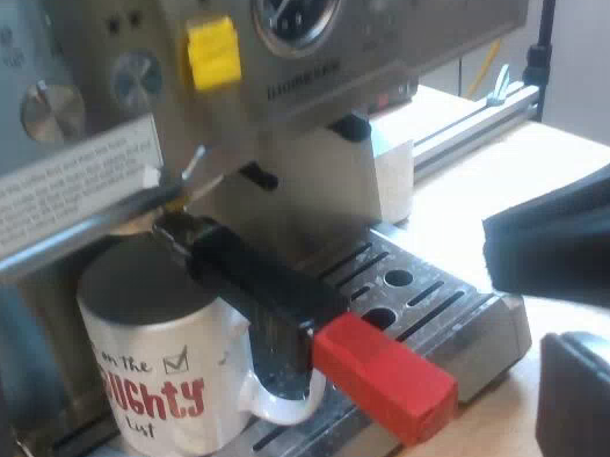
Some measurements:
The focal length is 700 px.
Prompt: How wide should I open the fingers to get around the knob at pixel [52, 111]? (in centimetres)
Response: 2.0 cm

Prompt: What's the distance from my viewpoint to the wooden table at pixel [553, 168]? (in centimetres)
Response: 66.5 cm

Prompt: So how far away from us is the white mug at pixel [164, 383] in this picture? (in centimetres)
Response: 33.6 cm

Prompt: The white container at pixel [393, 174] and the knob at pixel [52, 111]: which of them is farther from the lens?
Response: The white container

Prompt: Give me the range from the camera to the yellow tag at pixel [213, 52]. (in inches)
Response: 9.4 in

